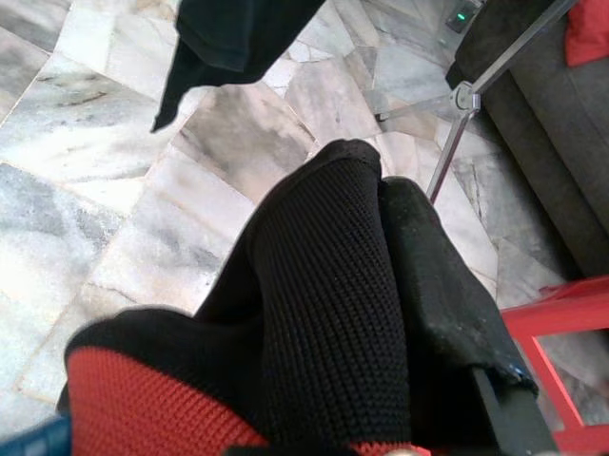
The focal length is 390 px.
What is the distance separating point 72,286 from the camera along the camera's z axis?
716 millimetres

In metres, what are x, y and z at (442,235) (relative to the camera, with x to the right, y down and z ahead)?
(0.026, 0.003, 0.074)

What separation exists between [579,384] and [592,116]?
69.7cm

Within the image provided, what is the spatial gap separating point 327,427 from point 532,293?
1236mm

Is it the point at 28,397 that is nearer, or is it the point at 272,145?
the point at 28,397

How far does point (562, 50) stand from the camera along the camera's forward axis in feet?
3.305

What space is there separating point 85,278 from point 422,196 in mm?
793

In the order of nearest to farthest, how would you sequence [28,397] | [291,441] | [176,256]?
1. [291,441]
2. [28,397]
3. [176,256]

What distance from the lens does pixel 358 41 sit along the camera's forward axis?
1356 millimetres

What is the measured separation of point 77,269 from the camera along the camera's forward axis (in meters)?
0.732

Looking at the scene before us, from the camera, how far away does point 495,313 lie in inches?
2.84

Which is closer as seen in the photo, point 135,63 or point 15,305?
point 15,305

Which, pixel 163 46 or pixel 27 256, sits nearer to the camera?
pixel 27 256

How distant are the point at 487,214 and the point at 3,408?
123.2cm

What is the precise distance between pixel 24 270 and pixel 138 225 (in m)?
0.212

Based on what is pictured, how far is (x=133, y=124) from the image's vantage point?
2.997 ft

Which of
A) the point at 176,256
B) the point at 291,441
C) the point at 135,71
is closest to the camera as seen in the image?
the point at 291,441

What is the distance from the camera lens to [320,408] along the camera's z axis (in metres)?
0.063

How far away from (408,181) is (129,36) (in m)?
1.173

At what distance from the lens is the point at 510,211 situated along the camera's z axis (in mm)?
1225

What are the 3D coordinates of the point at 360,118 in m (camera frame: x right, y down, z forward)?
(0.165, -0.318, 1.182)

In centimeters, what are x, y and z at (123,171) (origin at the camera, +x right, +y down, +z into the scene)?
(-40.8, -11.2, 85.2)

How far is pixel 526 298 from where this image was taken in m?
1.085
